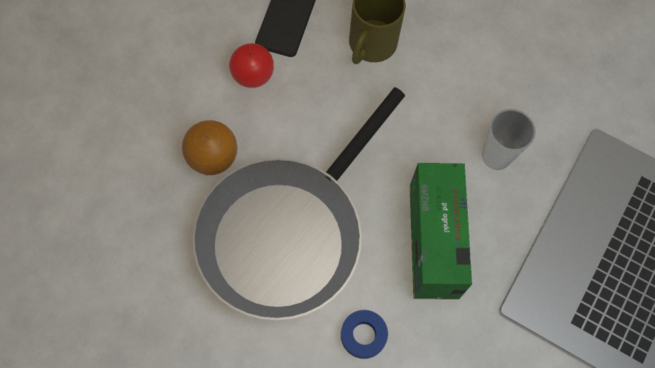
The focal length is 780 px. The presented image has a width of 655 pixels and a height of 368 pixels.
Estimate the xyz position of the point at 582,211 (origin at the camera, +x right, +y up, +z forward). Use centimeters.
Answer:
(38.2, -4.1, 116.6)

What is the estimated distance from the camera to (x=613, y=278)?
3.707 ft

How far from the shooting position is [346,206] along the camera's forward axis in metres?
1.135

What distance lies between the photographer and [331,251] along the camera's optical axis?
3.745 ft

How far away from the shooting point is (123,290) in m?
1.117

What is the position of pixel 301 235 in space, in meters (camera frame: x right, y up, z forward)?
(-0.038, -0.076, 1.149)

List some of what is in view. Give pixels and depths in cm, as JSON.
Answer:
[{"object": "box", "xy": [439, 231], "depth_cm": 106.2}, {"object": "pan", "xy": [283, 231], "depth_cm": 115.0}, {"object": "mug", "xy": [374, 36], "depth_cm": 118.7}]

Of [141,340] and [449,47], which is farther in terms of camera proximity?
[449,47]

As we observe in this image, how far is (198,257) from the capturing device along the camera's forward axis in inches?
43.07

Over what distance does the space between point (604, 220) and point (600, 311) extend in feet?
0.458

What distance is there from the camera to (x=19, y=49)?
49.22 inches

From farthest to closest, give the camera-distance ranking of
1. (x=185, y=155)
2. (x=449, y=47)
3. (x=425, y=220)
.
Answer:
(x=449, y=47) → (x=185, y=155) → (x=425, y=220)

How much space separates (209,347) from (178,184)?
0.251 meters

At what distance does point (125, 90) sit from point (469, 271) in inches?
23.82

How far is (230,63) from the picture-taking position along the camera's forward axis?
3.935 feet

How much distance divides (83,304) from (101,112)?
11.93 inches

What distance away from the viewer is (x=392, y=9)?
4.049 feet

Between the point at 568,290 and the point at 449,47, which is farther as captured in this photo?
the point at 449,47
